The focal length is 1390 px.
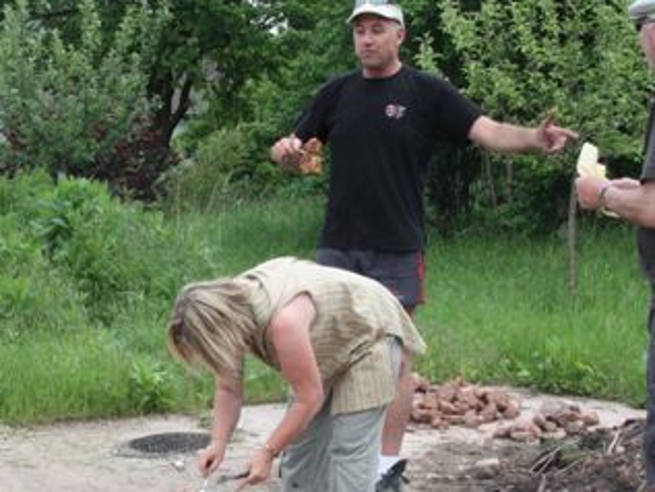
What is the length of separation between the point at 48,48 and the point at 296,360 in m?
16.5

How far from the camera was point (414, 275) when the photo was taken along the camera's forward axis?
22.1 feet

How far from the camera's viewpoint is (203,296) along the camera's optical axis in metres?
5.17

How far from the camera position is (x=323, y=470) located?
19.2ft

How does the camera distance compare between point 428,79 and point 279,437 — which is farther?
point 428,79

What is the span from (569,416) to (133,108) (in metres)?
12.9

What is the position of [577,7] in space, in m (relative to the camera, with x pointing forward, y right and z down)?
(13.33, 2.34, -2.24)

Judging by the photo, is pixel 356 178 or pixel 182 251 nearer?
pixel 356 178

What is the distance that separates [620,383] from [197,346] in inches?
193

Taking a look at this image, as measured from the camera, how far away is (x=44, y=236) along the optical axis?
12.0 metres

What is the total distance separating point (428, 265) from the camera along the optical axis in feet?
52.6

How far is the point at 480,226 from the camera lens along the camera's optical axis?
1885cm

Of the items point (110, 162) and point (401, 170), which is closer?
point (401, 170)

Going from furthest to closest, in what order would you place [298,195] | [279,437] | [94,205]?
[298,195], [94,205], [279,437]

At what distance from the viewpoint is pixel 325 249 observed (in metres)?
6.79

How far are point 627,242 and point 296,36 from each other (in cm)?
1629

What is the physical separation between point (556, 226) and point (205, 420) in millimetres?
9952

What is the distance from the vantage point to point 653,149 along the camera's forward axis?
482 centimetres

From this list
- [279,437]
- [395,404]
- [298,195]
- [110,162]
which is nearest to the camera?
[279,437]

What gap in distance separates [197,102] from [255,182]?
338 inches

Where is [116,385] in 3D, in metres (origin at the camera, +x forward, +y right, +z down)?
(9.12, -1.40, 0.93)

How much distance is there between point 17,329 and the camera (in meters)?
10.3

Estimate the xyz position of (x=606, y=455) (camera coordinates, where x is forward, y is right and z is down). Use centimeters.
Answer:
(693, 138, 104)
